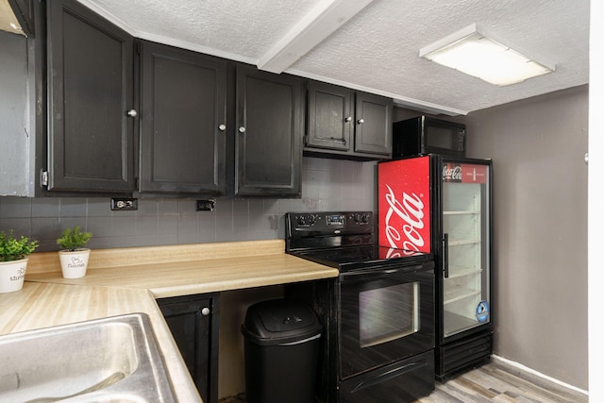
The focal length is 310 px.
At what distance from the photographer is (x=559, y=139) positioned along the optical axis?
240cm

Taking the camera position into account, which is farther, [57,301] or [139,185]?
[139,185]

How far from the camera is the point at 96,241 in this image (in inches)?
70.2

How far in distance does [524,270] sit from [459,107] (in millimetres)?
1506

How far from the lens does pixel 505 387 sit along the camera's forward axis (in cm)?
234

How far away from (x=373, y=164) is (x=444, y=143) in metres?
0.64

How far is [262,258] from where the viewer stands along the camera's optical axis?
2.14 meters

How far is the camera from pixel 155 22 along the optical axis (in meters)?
1.53

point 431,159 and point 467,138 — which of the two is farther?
point 467,138

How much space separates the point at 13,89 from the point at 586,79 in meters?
3.29

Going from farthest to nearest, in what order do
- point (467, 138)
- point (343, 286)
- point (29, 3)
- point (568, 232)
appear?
point (467, 138) → point (568, 232) → point (343, 286) → point (29, 3)

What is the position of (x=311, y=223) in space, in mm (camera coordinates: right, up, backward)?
(77, -168, -2416)

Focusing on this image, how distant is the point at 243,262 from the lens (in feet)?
6.47

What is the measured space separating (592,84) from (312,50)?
1.45 metres

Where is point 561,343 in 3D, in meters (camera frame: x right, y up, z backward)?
(1.96, -1.07, -2.36)

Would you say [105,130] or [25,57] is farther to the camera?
[105,130]

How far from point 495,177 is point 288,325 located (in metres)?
2.26

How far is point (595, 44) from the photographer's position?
0.61 m

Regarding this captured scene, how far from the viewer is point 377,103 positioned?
2475mm

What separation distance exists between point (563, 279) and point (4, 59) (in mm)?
3483

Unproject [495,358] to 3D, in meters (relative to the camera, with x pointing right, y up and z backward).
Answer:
(1.69, -1.37, -2.73)

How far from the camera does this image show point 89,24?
1.37 meters

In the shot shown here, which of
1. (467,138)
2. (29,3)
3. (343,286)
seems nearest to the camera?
(29,3)
